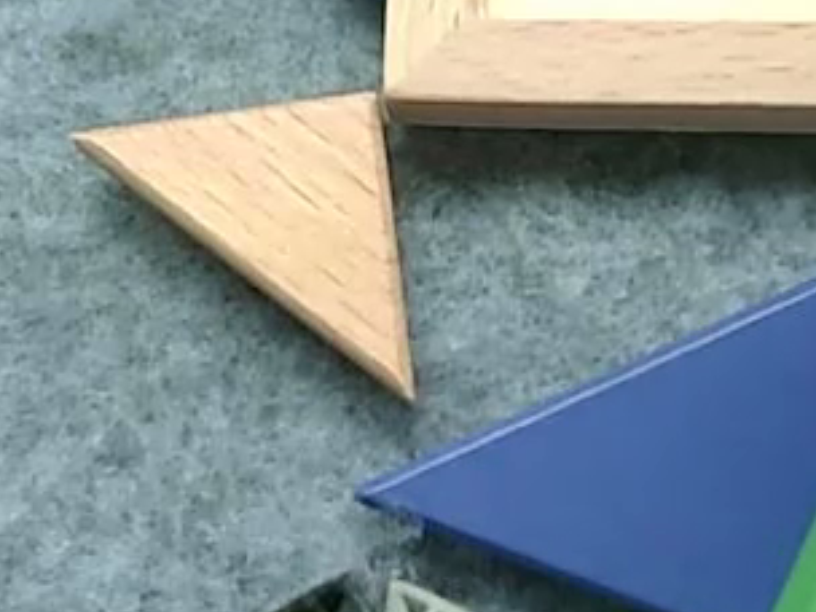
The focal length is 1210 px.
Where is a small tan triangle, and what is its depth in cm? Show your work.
Pixel: (277, 186)
Edges: (239, 272), (373, 98)
Size in pixels = sqrt((373 - 239)**2 + (272 - 98)**2) = 220 px
Physical size ~ 2.4 cm
Distance from the camera = focal length * physical size / size in pixels = 1210 * 2.4 / 220 = 13.2 cm
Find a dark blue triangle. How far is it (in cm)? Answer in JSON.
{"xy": [667, 487], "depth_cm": 12.6}
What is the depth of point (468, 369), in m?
0.138
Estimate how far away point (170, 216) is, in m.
0.135
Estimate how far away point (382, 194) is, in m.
0.133
